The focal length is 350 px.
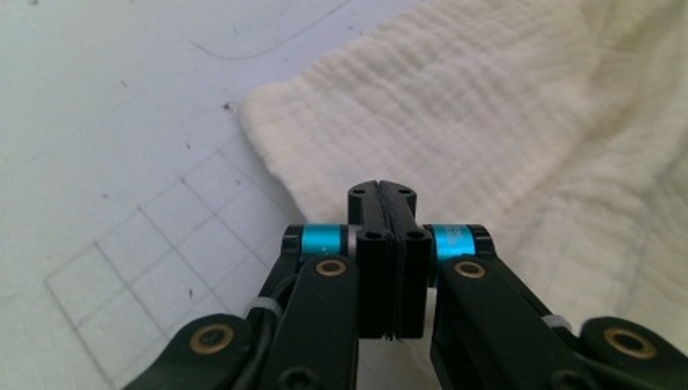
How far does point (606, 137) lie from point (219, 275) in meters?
0.180

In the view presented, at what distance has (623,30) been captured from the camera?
0.193 metres

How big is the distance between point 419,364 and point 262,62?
16.1 cm

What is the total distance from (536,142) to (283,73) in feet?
0.416

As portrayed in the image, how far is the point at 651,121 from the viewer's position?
0.159m

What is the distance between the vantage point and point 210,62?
0.187 meters

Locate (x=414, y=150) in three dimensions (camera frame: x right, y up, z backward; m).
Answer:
(0.030, 0.019, -0.153)

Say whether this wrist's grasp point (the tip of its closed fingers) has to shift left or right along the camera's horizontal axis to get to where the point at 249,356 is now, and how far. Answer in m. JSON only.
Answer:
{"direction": "left", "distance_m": 0.024}

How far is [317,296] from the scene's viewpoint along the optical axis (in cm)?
6.4

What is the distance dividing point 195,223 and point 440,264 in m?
0.102

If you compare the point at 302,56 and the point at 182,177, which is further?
the point at 302,56

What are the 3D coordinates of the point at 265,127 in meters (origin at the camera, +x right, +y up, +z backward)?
(-0.036, 0.031, -0.162)

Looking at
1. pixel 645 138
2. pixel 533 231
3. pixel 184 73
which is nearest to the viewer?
pixel 533 231

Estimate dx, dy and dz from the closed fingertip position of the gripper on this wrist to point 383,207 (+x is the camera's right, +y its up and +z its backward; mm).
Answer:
(1, 4, 19)

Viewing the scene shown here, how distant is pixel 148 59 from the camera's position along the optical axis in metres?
0.188

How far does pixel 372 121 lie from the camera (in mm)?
164

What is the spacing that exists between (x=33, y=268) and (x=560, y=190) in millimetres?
204

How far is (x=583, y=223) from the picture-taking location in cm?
12.3

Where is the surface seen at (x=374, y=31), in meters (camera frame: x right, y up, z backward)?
(0.016, 0.088, -0.190)

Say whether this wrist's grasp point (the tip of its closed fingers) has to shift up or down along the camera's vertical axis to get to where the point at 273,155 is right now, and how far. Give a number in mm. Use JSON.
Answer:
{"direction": "up", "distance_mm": 25}

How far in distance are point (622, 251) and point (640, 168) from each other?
41 mm

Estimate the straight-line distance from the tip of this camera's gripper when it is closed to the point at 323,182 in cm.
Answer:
3.2

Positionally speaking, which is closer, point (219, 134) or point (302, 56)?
point (219, 134)

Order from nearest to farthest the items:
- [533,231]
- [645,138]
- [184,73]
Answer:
[533,231] → [645,138] → [184,73]

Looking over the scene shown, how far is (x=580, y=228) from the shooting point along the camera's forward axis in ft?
0.397

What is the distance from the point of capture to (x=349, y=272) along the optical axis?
7.1cm
